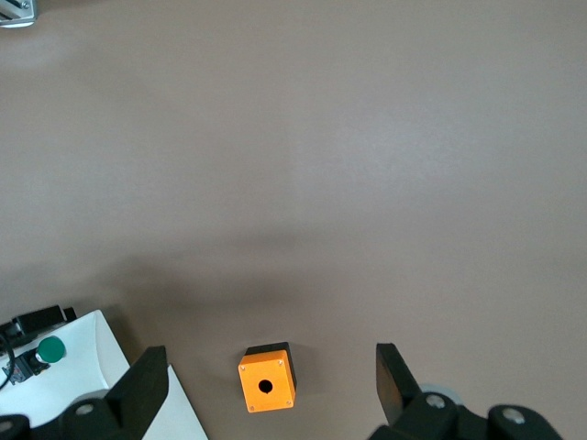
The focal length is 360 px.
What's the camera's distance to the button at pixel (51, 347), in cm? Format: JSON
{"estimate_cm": 52.0}
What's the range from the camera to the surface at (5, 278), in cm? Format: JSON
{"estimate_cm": 63.5}
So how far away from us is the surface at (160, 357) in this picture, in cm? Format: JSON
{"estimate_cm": 14.4}
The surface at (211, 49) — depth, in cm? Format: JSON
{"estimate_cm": 55.5}
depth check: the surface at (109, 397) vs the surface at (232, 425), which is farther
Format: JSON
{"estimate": "surface at (232, 425)"}
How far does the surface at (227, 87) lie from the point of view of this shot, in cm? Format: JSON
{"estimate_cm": 55.8}
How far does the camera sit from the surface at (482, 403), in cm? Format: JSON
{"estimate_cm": 56.5}
